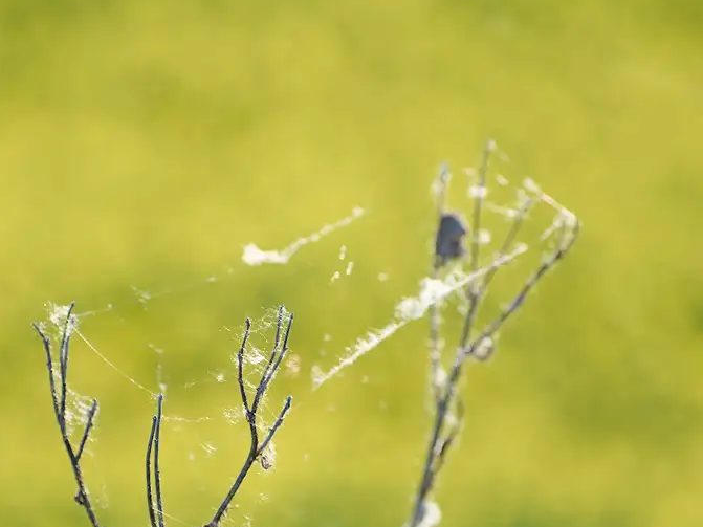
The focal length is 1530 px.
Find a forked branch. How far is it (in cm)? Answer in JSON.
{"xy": [453, 400], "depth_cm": 33.1}
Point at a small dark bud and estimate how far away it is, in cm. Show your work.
Position in the image: (449, 238)
Opposite edges: (446, 262), (454, 213)
Size in pixels = √((454 − 446)² + (262 − 213)²) = 50 px
True size ≈ 1.1 cm
Distance = focal length × true size / size in pixels = 1530 × 1.1 / 50 = 33.7 cm
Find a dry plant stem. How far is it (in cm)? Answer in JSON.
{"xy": [78, 473], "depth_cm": 27.1}
